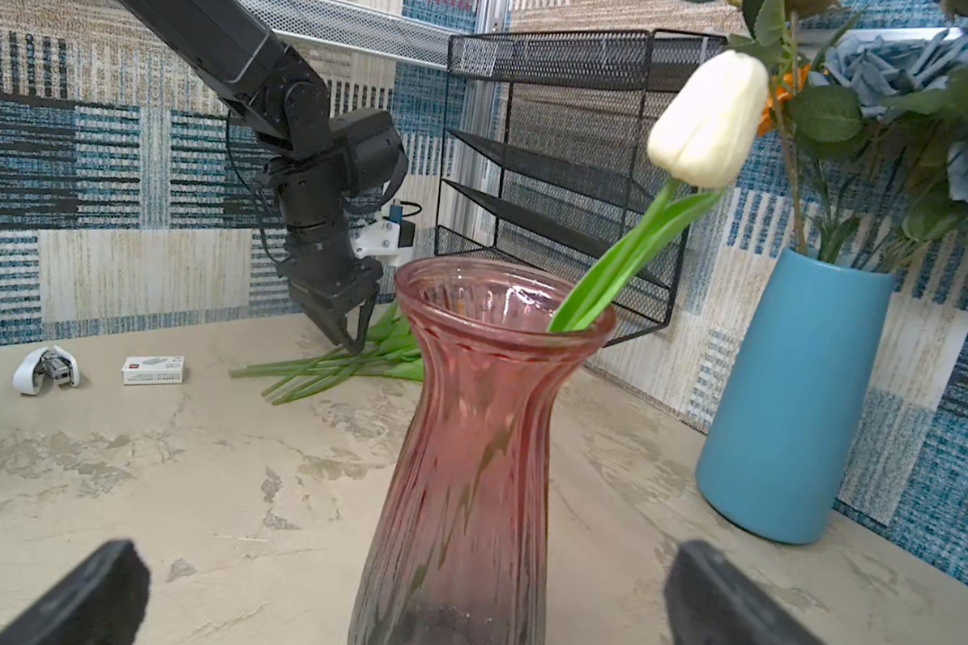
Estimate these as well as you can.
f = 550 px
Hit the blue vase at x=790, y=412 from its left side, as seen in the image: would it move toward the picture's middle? no
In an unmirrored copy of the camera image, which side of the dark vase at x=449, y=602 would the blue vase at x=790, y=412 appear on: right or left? right
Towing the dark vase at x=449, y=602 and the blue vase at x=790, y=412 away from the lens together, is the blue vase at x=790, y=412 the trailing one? no
